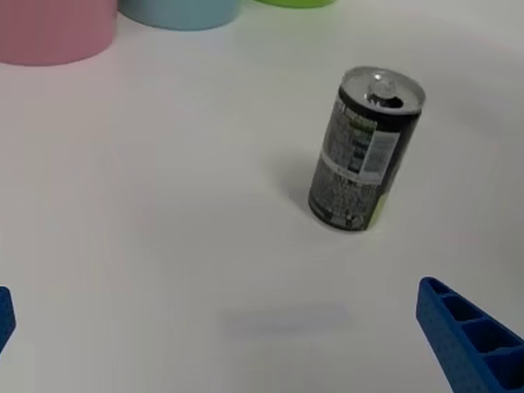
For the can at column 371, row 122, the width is 4.9 cm.
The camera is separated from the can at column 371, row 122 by 32.2 cm.
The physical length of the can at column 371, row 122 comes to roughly 11.1 cm.
